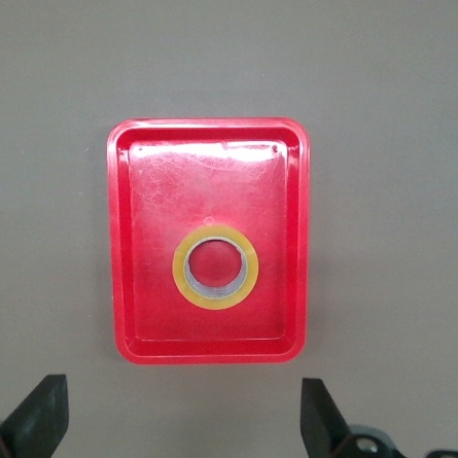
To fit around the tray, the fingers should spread 26.3 centimetres.
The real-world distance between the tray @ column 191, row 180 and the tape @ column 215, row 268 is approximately 12.6 centimetres.
